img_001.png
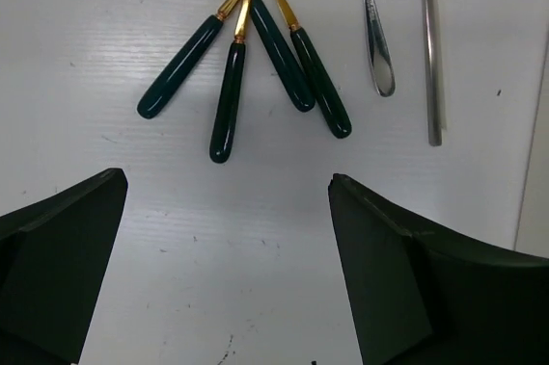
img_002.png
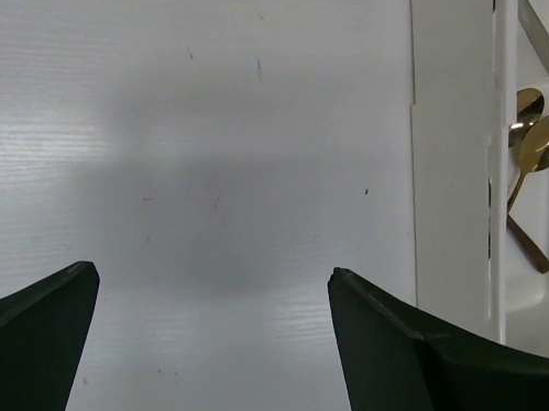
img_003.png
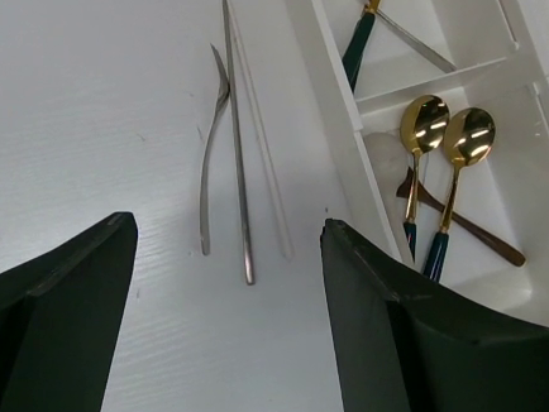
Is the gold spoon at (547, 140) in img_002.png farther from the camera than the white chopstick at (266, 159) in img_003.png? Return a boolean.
false
